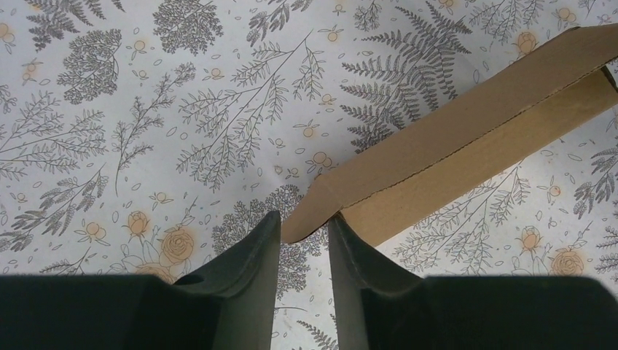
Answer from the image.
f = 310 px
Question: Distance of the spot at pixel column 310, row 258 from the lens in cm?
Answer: Roughly 26.4 cm.

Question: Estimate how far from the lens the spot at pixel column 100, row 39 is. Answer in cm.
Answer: Roughly 27.4 cm.

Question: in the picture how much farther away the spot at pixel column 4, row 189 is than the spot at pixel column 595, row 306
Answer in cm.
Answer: Roughly 23.4 cm.

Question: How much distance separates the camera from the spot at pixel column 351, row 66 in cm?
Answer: Roughly 27.5 cm.

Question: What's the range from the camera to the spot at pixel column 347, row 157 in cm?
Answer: Roughly 27.0 cm.

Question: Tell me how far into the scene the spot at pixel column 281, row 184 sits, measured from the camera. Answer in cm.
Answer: Roughly 26.8 cm.

